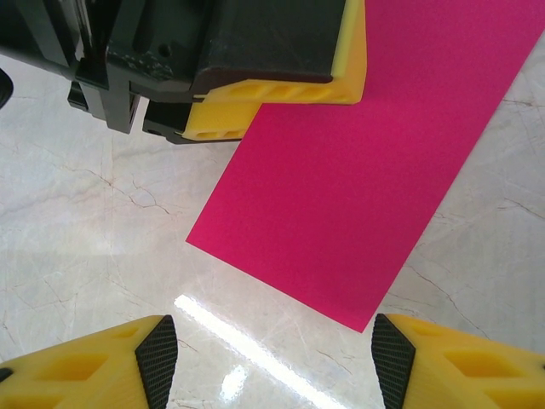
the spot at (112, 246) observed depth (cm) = 22
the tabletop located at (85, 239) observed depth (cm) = 22
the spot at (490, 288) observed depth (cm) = 15
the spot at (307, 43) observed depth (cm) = 9
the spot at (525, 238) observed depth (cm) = 14
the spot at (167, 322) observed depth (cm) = 9
